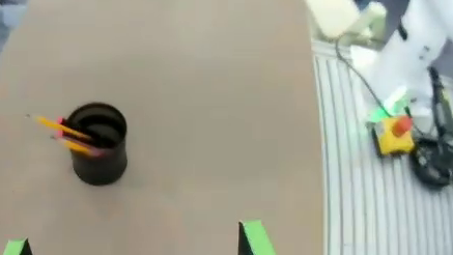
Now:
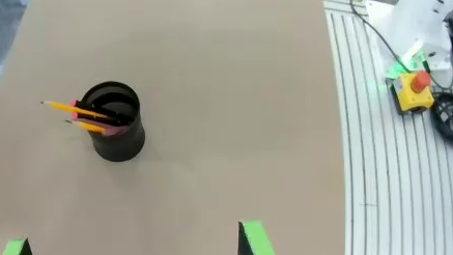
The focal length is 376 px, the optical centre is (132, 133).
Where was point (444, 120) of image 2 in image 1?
[422, 164]
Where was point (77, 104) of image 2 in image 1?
[63, 122]
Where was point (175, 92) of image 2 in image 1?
[161, 121]
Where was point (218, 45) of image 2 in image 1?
[206, 77]
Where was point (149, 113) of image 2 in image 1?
[134, 139]
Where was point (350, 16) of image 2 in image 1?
[335, 60]
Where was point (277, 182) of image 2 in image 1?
[258, 217]
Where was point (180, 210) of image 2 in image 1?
[159, 239]
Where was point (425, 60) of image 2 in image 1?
[407, 106]
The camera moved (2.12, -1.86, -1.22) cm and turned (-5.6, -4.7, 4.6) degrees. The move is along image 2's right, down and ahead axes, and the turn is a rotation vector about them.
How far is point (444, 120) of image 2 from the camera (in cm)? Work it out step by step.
In image 1: (422, 164)
Lens distortion: too large to triangulate
Depth: about 64.7 cm
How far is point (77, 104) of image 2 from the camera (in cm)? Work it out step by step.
In image 1: (63, 122)
Lens distortion: small
With the camera's turn undone = (63, 122) rotated by (5.6, 4.7, -4.6) degrees = (92, 90)
Shift in x = 92 - 77 = 15 px
Pixels from centre = 92 - 132 = -40 px
Depth = (focal length * move right - pixels from centre * move ahead) / shift = (376 * 2.12 - (-40) * (-1.22)) / 15 = (797.12 - 48.8) / 15 = 748.32 / 15 = 49.9 cm
